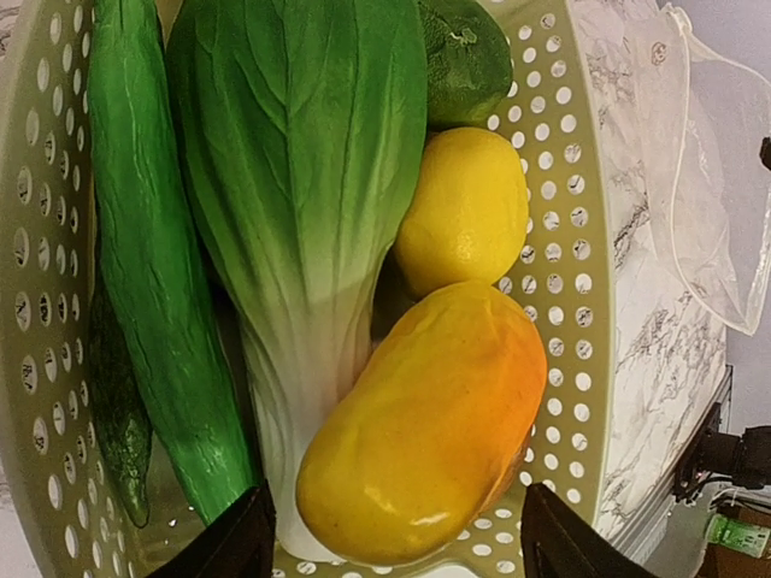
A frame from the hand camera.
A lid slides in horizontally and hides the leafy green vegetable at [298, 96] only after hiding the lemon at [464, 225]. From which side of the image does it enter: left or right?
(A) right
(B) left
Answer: (A) right
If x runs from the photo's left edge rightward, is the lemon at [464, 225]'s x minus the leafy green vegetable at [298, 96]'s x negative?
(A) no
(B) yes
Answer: (A) no
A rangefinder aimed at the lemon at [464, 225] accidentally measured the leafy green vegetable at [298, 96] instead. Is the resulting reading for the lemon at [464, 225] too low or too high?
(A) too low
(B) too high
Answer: (A) too low
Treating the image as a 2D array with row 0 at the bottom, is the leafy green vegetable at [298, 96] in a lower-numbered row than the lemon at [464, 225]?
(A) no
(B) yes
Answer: (A) no
